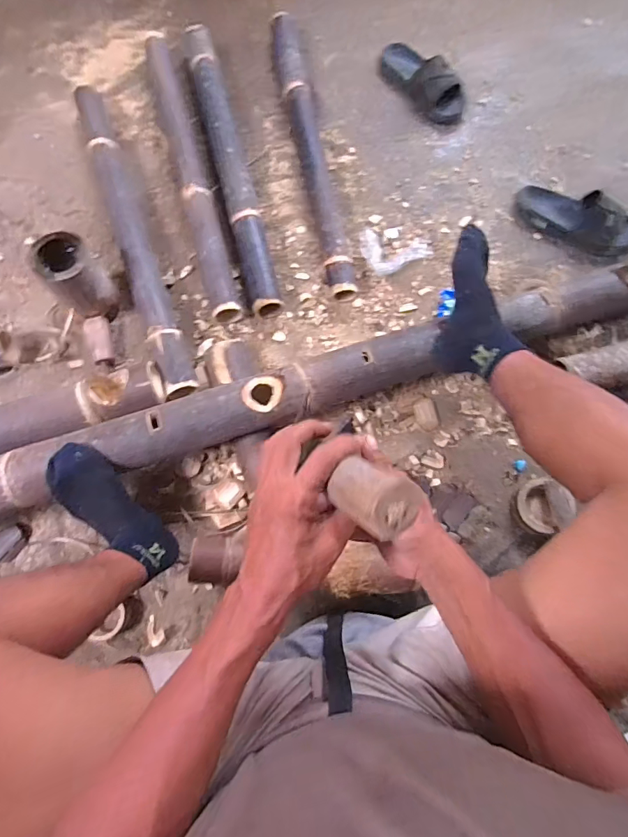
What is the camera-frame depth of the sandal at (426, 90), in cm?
102.3
